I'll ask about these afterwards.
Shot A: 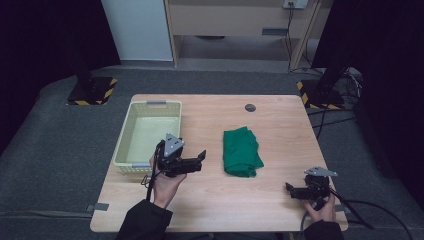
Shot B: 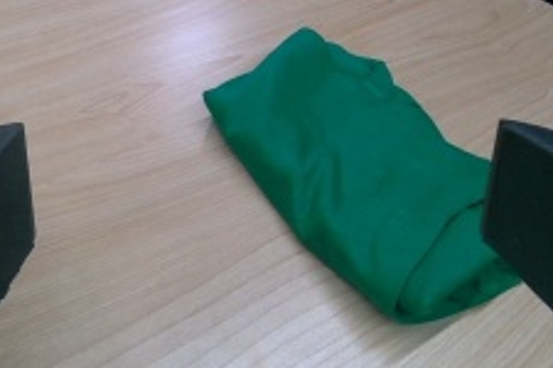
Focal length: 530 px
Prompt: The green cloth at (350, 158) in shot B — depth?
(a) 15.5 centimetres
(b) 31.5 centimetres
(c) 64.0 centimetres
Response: b

